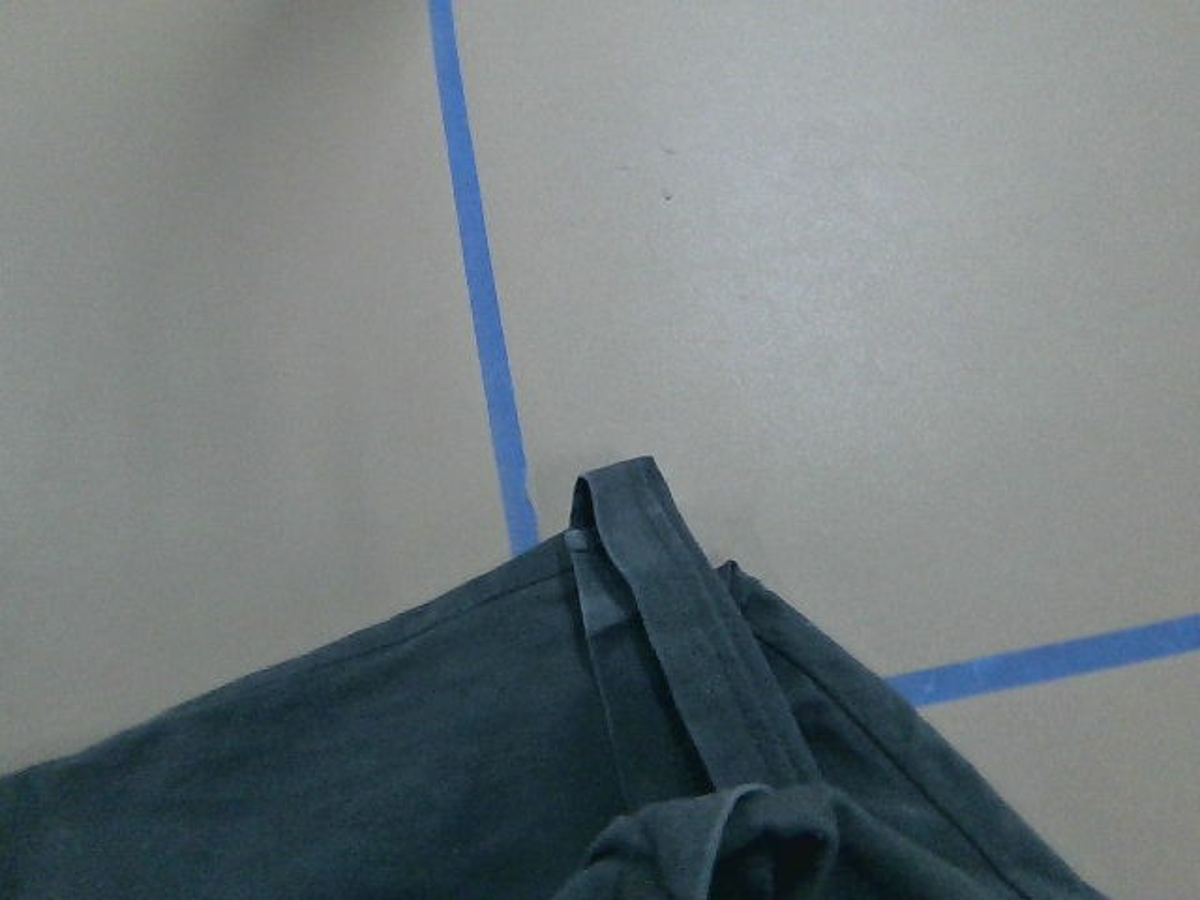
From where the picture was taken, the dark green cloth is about twenty-six centimetres away.
